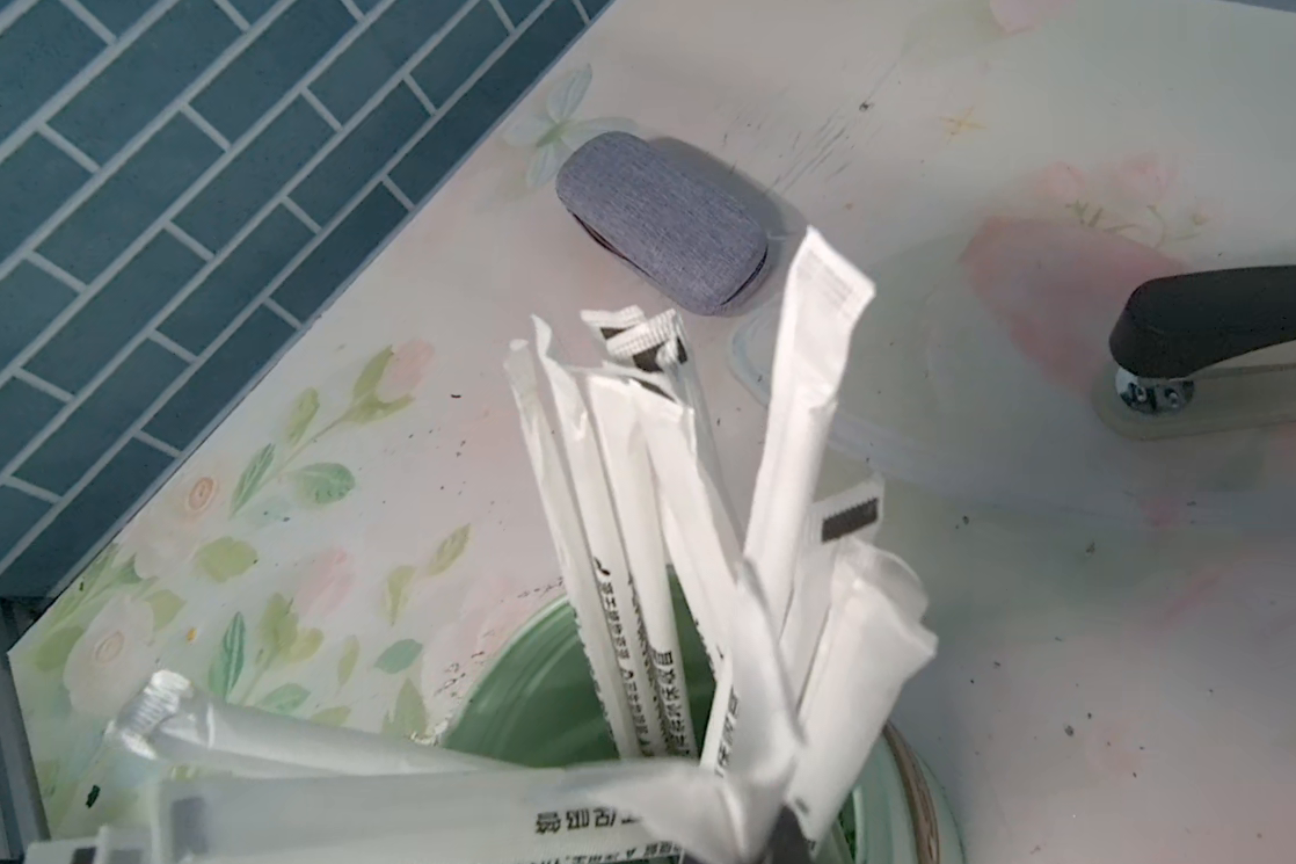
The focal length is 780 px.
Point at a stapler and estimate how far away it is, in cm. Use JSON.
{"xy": [1274, 345], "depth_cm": 26.7}
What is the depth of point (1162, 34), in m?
0.412
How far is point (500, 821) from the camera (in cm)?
17.2
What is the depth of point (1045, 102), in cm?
41.7
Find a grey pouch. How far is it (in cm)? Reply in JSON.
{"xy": [640, 200], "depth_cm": 43.7}
